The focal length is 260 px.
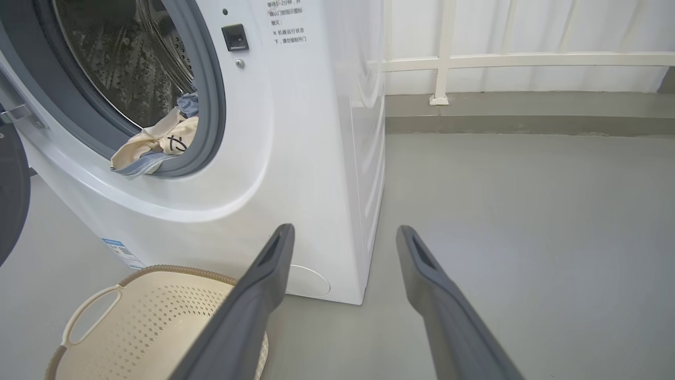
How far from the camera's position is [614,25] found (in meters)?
0.765

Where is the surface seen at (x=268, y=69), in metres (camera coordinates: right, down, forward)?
(-0.062, -0.109, 0.226)

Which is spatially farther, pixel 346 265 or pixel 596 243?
pixel 596 243

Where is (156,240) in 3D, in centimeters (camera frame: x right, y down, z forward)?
(-34.2, 9.1, 47.5)

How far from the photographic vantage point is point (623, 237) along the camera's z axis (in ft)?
1.723

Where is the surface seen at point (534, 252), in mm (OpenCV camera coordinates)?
(410, 125, 529)

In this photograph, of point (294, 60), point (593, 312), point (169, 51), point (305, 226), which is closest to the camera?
point (294, 60)

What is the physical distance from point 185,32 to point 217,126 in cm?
10.0

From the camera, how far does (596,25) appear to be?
778 millimetres

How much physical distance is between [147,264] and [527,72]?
136.2 cm

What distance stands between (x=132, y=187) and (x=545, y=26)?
122.7cm

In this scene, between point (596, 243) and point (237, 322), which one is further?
point (596, 243)

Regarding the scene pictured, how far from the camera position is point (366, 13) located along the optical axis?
0.322 metres

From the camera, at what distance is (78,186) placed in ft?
1.374

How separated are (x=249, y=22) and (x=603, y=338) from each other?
2.126 feet

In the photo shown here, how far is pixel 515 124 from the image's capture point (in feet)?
2.921

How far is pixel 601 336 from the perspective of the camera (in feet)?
1.271

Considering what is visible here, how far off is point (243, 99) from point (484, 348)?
28.5 cm

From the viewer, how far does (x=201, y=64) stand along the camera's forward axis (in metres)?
0.253

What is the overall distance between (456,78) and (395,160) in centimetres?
48.3

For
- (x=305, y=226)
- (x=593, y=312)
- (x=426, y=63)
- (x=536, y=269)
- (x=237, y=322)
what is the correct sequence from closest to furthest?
(x=237, y=322), (x=305, y=226), (x=593, y=312), (x=536, y=269), (x=426, y=63)

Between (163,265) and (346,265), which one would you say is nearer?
(346,265)

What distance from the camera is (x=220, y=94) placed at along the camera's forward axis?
0.896ft
